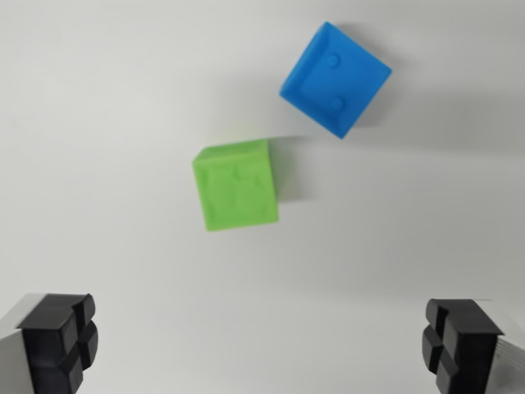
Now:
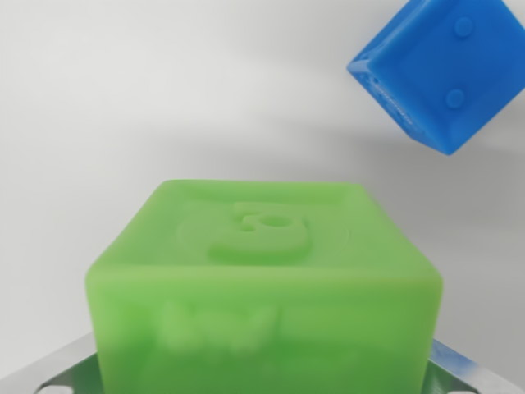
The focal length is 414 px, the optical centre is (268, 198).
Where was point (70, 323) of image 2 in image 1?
[127, 293]
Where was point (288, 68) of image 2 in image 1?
[241, 97]
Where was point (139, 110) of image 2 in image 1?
[150, 141]
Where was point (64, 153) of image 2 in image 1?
[106, 178]
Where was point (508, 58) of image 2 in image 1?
[364, 74]
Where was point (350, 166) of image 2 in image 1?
[296, 154]
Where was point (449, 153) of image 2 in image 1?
[341, 138]
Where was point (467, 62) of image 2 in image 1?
[340, 81]
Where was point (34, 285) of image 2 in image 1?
[100, 270]
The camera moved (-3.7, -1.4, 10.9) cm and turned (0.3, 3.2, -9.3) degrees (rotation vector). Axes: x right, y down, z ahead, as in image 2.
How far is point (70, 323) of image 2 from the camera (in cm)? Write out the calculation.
In image 1: (127, 293)
Lens distortion: small
Corrected for the turn = (127, 293) rotated by (-0.3, -3.2, 9.3) degrees = (86, 271)
Shift in y = 271 − 323 = -52 px
Pixels from centre = 271 − 198 = 73 px
Depth = (focal length × move down − pixels from centre × move ahead) / shift = (414 × (-1.4) − 73 × 10.9) / (-52) = (-579.6 − 795.7) / (-52) = -1375.3 / (-52) = 26.4 cm
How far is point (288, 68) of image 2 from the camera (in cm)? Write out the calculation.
In image 1: (241, 97)
Lens distortion: small
Corrected for the turn = (241, 97) rotated by (-0.3, -3.2, 9.3) degrees = (234, 94)
Shift in x = 234 − 288 = -54 px
Pixels from centre = 234 − 268 = -34 px
Depth = (focal length × move right − pixels from centre × move ahead) / shift = (414 × (-3.7) − (-34) × 10.9) / (-54) = (-1531.8 − (-370.6)) / (-54) = -1161.2 / (-54) = 21.5 cm
